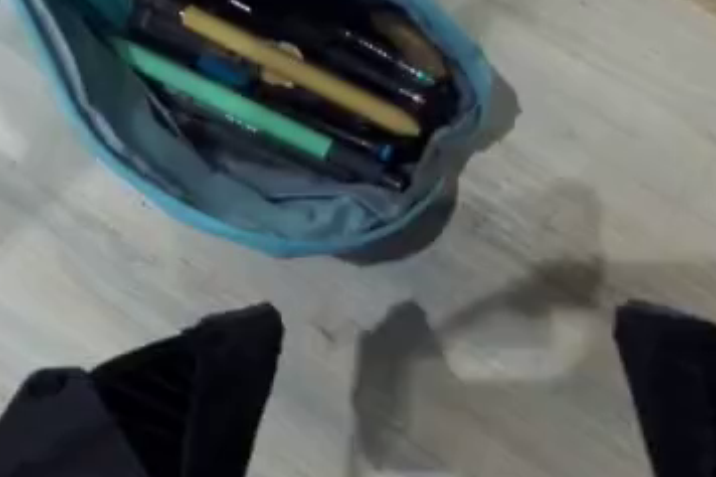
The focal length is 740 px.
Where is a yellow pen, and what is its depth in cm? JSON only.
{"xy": [298, 73], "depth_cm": 31.0}
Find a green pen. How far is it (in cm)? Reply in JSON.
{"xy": [224, 107], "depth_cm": 30.9}
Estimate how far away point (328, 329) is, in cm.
34.2
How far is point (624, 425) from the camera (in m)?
0.324
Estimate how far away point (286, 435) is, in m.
0.345
